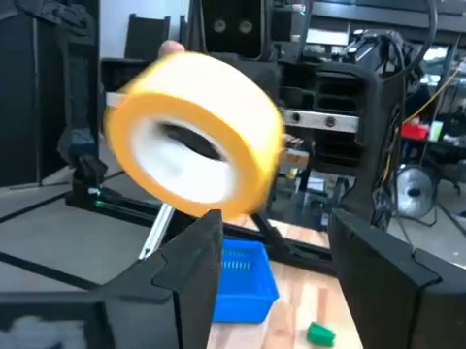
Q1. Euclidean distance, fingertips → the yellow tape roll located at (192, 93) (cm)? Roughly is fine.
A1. 5cm

